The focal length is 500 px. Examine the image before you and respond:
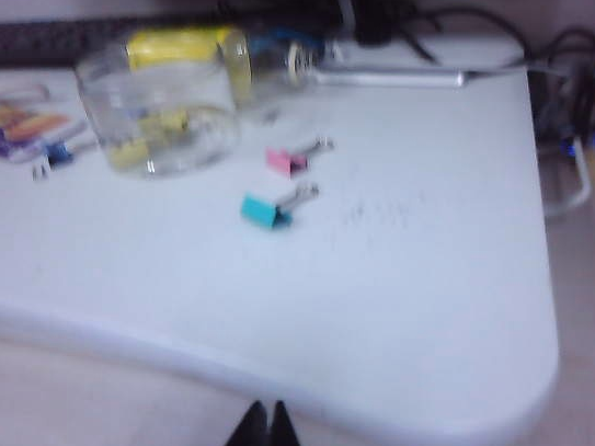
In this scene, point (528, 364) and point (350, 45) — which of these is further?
point (350, 45)

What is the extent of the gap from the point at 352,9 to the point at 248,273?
365 millimetres

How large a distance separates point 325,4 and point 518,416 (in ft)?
1.55

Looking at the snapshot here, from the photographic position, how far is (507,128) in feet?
1.12

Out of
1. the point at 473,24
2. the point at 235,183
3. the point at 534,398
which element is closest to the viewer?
the point at 534,398

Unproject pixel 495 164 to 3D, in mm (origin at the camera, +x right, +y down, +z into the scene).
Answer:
(123, -36, 304)

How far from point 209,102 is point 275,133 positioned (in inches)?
2.39

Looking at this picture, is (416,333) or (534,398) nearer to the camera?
(534,398)

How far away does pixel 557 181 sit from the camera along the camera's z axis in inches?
14.87

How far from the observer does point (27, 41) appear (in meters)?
0.58

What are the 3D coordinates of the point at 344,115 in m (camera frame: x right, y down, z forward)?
(0.037, -0.084, 0.387)

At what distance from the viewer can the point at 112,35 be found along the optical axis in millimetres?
557

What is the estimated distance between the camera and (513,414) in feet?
0.57

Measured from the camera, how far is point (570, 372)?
24.9 cm

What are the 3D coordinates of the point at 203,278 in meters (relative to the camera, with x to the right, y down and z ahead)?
(-0.047, 0.028, 0.252)

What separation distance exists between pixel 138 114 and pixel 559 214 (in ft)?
0.97

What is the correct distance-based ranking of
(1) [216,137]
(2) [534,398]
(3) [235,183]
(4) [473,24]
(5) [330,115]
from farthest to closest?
(4) [473,24] > (5) [330,115] > (1) [216,137] > (3) [235,183] > (2) [534,398]

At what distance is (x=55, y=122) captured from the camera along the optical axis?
1.408 ft

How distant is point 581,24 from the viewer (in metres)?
0.49

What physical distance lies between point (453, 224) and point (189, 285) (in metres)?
0.14

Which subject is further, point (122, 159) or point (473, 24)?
point (473, 24)

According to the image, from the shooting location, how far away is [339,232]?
0.27m

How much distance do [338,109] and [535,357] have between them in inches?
10.29
